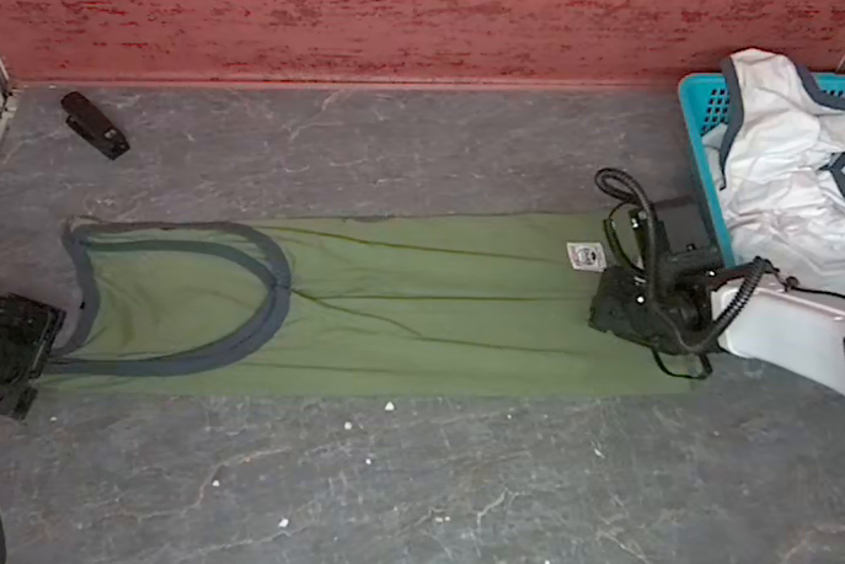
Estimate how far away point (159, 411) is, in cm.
93.3
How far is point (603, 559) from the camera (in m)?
0.847
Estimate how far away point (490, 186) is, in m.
1.137
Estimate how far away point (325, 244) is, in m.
1.045
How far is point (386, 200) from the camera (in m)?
1.119
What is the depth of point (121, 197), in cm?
111.9
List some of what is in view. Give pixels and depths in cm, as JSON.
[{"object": "small black stapler", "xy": [80, 112], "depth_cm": 117.1}]
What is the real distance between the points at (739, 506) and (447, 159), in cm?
52.5
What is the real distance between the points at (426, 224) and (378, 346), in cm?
18.9
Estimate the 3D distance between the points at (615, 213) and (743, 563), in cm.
35.4
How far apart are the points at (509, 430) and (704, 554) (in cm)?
21.4
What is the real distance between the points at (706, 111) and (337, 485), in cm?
65.2
